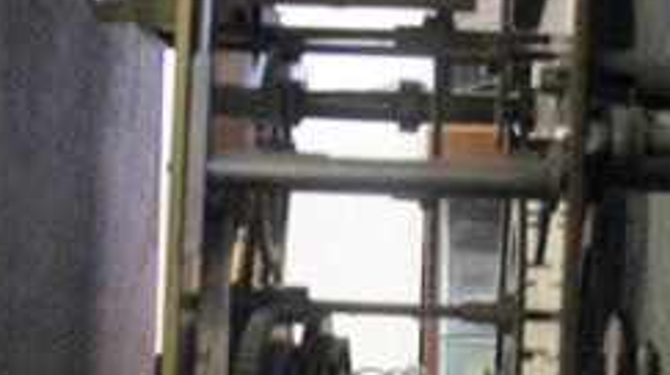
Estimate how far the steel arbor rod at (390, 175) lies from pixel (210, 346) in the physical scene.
~4.2 cm
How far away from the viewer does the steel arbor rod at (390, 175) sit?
~30.9 cm
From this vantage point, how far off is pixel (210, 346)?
~31.9 cm
